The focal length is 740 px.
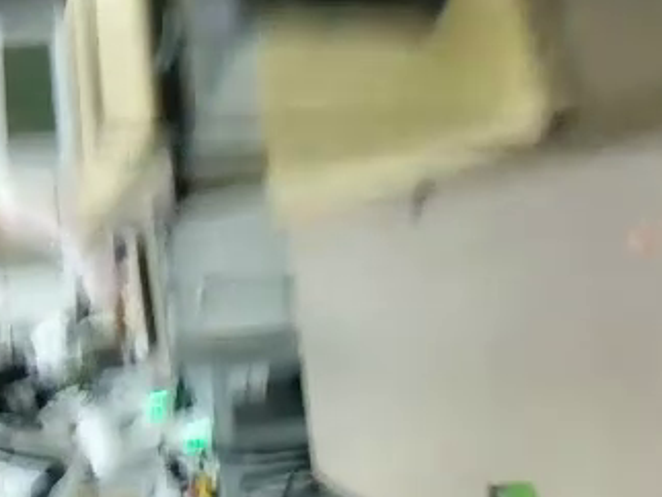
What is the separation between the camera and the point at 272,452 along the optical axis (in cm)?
239.2

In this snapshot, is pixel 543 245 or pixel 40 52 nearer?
pixel 40 52

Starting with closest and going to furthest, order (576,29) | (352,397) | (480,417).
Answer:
(576,29), (480,417), (352,397)

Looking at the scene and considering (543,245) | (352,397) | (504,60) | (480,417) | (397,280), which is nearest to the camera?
(504,60)

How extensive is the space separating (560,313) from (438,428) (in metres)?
0.24

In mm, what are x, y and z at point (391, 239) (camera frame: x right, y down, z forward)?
(67, -11, 819)

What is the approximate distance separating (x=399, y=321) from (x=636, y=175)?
0.38 meters

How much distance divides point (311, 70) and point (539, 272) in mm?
243

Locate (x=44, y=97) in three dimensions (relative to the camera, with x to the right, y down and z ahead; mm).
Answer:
(-216, -117, 526)

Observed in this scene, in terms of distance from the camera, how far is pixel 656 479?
0.47 m

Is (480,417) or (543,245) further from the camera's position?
(480,417)

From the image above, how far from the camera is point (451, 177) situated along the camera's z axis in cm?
69.9

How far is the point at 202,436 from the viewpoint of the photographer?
2.32 metres

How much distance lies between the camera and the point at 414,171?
0.45m

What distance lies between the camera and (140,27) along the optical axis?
0.26 metres

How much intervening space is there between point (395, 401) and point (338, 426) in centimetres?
19.2

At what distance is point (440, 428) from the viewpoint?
2.474ft

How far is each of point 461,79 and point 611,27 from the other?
17.4cm

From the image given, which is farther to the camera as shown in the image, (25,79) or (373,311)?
(373,311)

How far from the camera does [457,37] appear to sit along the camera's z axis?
0.39m

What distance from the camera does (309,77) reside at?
573 mm

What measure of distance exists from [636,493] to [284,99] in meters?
0.42

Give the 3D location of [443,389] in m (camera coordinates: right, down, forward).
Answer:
(0.117, 0.143, 0.747)
